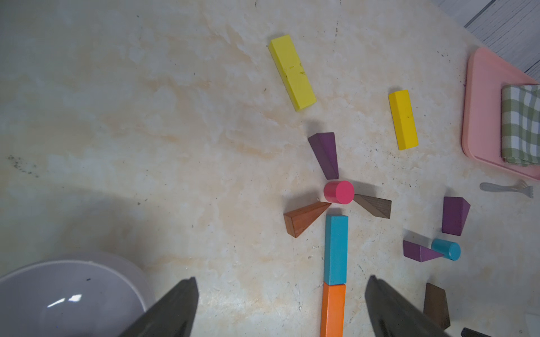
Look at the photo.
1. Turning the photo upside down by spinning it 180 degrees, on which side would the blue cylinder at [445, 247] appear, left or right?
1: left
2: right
1
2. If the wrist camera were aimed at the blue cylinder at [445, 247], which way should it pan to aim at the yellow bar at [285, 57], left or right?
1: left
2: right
1
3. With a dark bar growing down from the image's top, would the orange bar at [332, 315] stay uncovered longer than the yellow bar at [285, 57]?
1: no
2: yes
2
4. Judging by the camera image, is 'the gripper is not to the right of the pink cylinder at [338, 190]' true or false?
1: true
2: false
1
